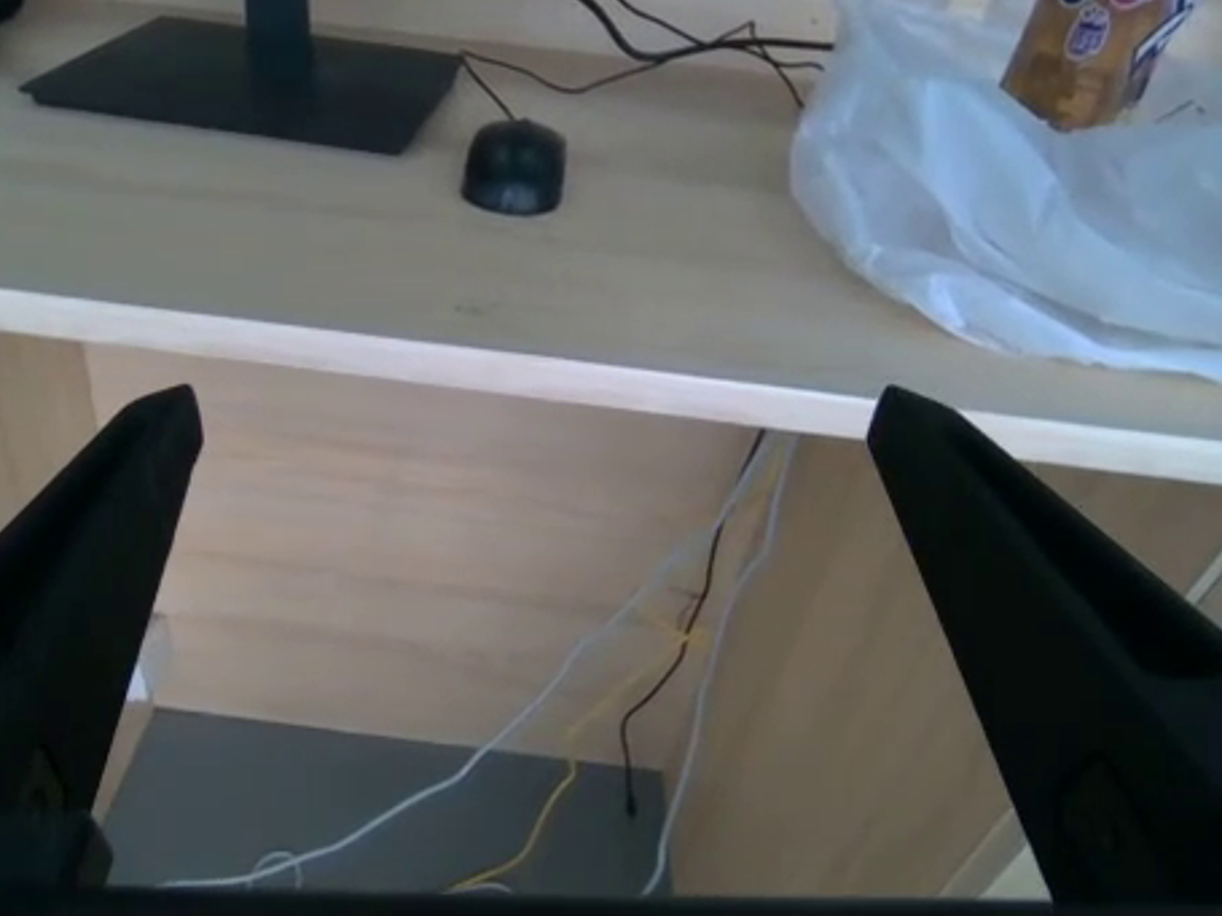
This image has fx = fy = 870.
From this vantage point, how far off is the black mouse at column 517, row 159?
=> 42.6 cm
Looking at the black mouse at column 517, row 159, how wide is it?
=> 4.8 cm
